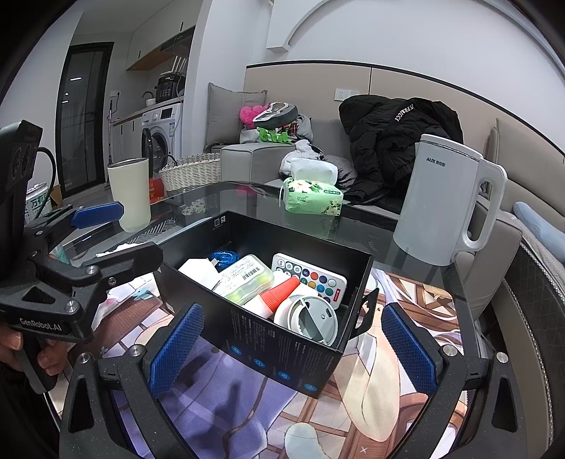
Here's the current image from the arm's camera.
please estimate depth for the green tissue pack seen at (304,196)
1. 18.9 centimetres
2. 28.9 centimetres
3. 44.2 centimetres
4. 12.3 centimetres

3. 44.2 centimetres

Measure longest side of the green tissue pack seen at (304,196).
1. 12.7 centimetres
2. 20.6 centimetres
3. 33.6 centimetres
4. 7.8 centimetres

1. 12.7 centimetres

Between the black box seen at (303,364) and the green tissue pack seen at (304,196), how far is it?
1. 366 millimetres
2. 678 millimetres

1. 366 millimetres

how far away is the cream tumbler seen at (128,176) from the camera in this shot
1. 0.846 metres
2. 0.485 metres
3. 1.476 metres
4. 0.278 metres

4. 0.278 metres

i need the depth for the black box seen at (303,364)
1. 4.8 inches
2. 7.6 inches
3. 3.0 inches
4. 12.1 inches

1. 4.8 inches

